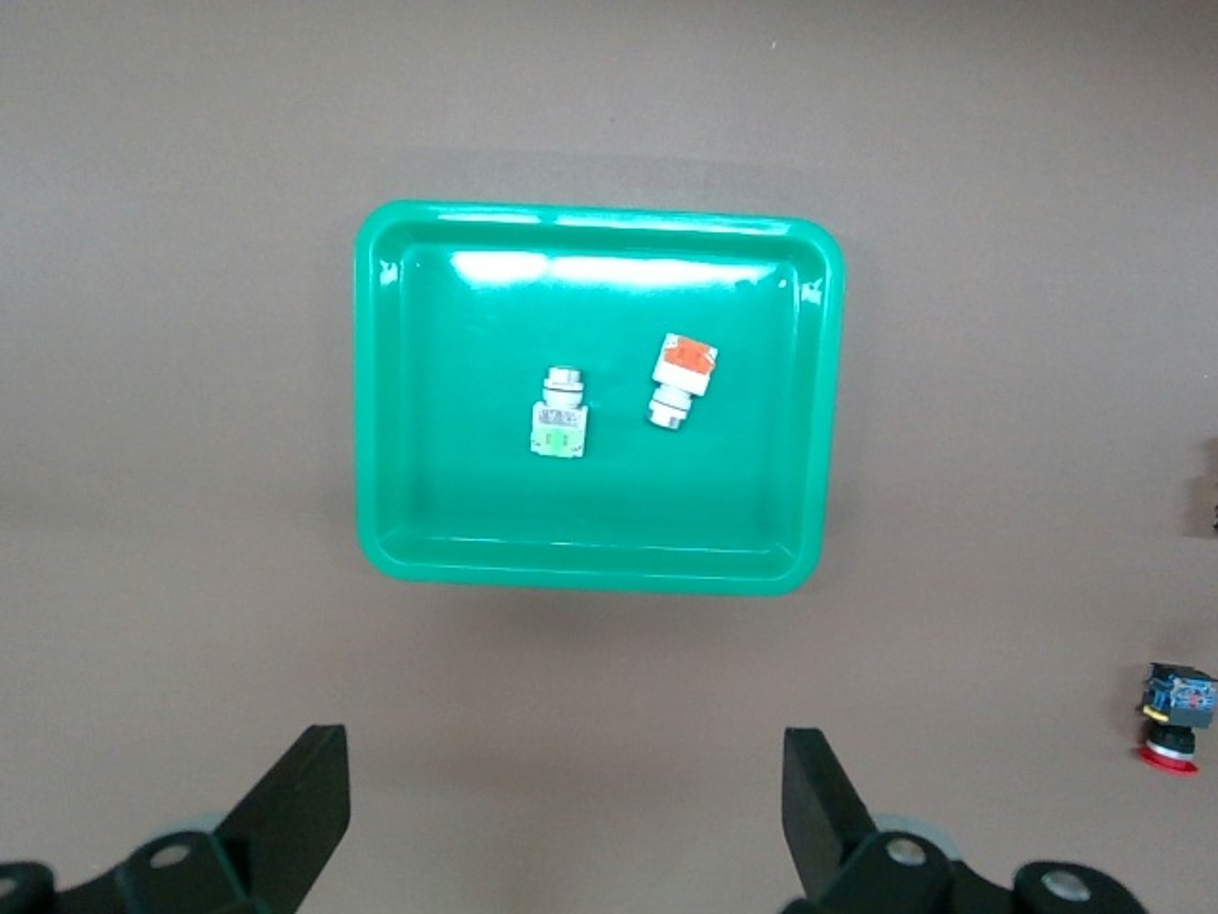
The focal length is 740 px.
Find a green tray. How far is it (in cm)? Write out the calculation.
Position in the image: (480, 296)
Edges: (356, 388), (833, 410)
Size in pixels = sqrt((833 - 356)**2 + (410 - 388)**2) = 478 px
Real size ~ 33.0 cm
Distance from the camera = focal length * real size / size in pixels = 740 * 33.0 / 478 = 51.1 cm
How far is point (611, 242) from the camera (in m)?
0.514
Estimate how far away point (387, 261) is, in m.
0.504
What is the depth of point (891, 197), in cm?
51.6
